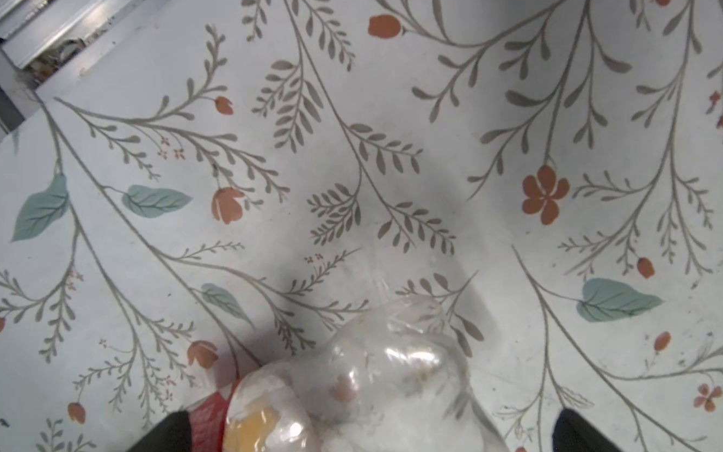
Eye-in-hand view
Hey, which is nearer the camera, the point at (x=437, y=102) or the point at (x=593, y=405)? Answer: the point at (x=437, y=102)
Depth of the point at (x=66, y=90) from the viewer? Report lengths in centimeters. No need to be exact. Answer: 13 cm
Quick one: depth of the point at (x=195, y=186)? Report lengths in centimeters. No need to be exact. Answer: 13 cm
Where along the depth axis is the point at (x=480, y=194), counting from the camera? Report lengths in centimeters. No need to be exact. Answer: 13 cm
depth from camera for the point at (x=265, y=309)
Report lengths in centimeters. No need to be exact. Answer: 14 cm
